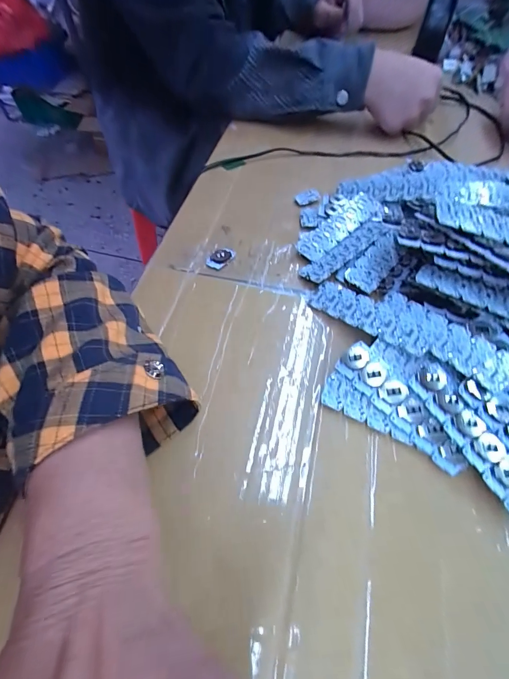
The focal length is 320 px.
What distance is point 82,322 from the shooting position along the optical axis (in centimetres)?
21.7

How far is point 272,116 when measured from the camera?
18.70 inches

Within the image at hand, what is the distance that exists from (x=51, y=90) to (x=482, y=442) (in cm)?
220.5

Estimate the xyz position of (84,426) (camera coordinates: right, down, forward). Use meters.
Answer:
(-0.088, 0.045, 0.166)

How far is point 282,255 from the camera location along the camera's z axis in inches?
13.20

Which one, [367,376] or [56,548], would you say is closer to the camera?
[56,548]

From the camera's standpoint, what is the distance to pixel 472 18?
610 mm

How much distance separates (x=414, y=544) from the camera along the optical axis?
198 millimetres

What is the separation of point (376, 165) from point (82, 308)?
16.56 inches

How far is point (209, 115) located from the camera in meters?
0.588

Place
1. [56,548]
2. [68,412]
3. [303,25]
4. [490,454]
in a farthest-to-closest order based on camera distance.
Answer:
1. [303,25]
2. [490,454]
3. [68,412]
4. [56,548]

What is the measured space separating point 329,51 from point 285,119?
91mm

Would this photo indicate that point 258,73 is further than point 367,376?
Yes

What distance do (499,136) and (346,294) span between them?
42.1cm

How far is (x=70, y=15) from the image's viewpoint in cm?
157.2

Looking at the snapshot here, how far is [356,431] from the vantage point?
0.775 ft

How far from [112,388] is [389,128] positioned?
488mm

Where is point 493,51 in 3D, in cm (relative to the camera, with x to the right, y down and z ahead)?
(41.2, -49.6, 55.5)

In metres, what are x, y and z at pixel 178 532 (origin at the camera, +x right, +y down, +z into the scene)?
(-0.048, 0.122, 0.204)

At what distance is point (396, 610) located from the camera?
0.602 ft

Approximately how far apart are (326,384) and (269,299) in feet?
0.322

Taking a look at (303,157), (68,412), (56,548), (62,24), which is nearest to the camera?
(56,548)

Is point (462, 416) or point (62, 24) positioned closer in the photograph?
point (462, 416)
